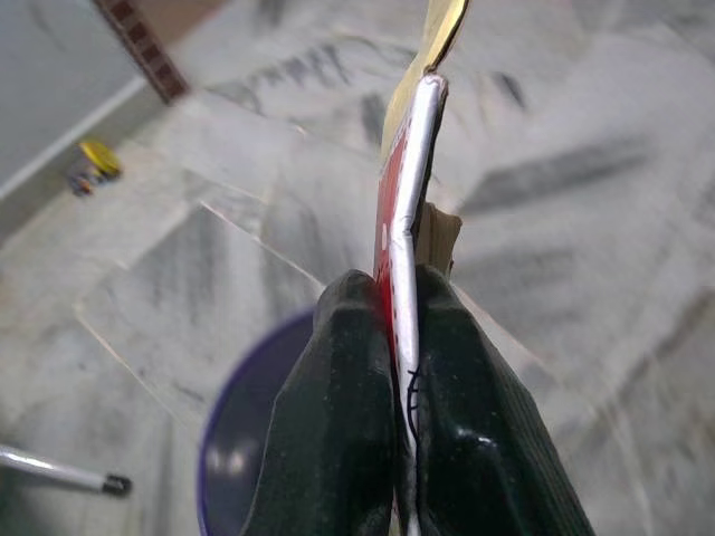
farthest of the spot at pixel (165, 106) and the carton seen at (412, 190)	The spot at pixel (165, 106)
distance from camera to the spot at pixel (65, 67)	90.5 centimetres
the spot at pixel (594, 145) range from camera	82.7 centimetres
depth reading for the spot at pixel (93, 498)	73.1 centimetres
the spot at pixel (84, 444) range from camera	77.5 centimetres
Distance (the spot at pixel (93, 498), the spot at pixel (65, 67))	81.2 centimetres
measured depth of the spot at pixel (654, 102)	84.0 centimetres
the spot at pixel (145, 317) observed depth	85.1 centimetres
